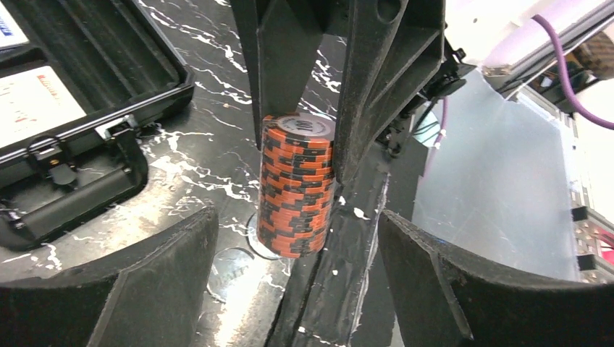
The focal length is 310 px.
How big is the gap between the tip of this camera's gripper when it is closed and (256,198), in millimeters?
235

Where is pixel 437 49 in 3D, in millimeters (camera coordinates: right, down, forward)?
(63, -59, 144)

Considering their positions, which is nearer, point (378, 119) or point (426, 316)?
point (426, 316)

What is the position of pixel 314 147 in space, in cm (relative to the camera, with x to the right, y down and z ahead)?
(0.6, -1.3, 13.4)

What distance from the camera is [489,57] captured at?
695 millimetres

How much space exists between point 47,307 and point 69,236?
298 mm

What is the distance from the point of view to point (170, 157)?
0.355 metres

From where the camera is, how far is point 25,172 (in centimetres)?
27.3

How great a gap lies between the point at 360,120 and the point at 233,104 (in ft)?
1.025

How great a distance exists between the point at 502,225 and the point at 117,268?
62.1cm

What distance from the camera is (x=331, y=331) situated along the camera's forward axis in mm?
358

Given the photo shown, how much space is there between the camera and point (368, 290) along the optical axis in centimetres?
39.2

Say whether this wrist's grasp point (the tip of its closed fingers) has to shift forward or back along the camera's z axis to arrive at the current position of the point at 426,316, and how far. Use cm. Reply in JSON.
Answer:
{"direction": "back", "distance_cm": 5.8}

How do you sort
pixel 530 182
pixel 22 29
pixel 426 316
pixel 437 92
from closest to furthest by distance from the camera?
1. pixel 426 316
2. pixel 22 29
3. pixel 437 92
4. pixel 530 182

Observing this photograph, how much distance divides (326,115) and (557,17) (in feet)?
1.615

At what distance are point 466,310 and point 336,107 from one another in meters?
0.442

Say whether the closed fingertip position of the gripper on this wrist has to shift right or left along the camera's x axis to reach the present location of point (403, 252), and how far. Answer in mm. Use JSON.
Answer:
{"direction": "right", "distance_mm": 39}

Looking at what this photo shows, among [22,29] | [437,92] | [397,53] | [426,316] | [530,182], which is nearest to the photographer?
[426,316]

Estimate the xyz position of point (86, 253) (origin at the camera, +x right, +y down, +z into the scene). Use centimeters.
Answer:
(-20.1, 7.2, 28.9)

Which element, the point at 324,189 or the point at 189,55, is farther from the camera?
the point at 189,55

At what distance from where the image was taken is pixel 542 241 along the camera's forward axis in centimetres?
57.7

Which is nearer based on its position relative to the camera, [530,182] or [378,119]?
[378,119]

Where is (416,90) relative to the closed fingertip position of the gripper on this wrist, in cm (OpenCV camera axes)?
(5.9, -6.0, 0.3)

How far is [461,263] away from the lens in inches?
3.14

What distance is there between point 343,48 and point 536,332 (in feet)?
1.826

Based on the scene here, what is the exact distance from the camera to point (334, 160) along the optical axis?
14.2cm

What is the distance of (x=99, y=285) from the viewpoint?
0.062 metres
